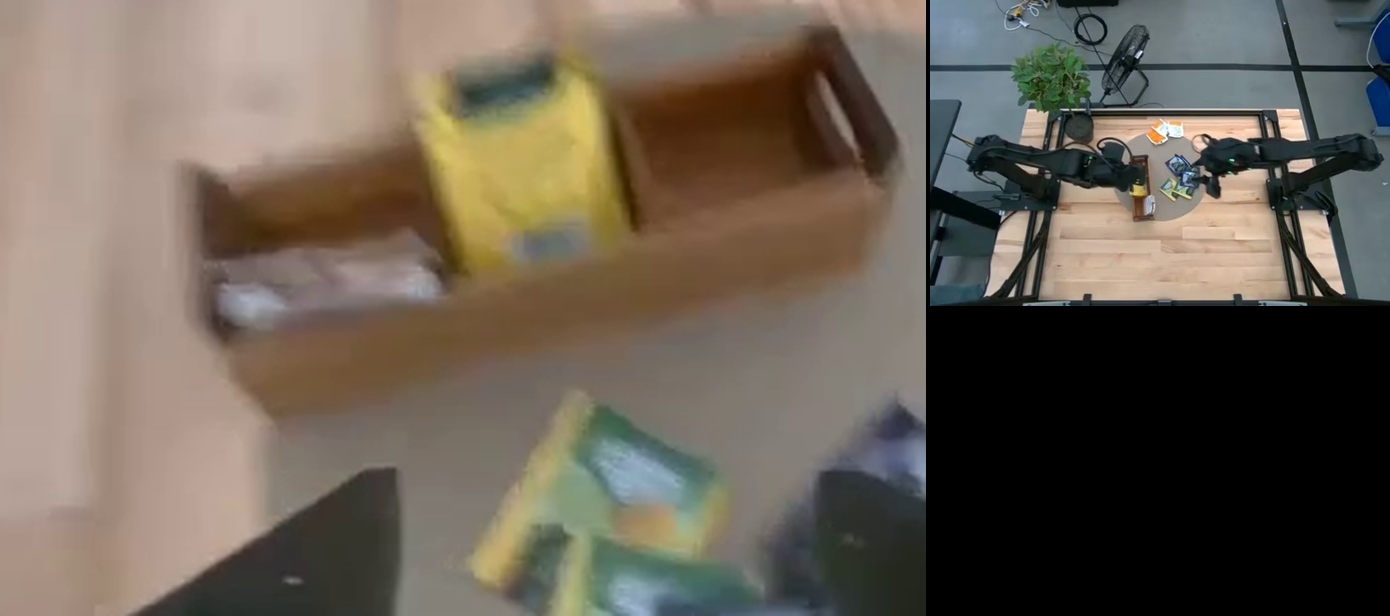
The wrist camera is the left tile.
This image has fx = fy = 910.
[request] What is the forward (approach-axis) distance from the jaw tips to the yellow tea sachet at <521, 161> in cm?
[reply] 24.1 centimetres.
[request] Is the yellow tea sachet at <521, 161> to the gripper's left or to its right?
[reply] Left.
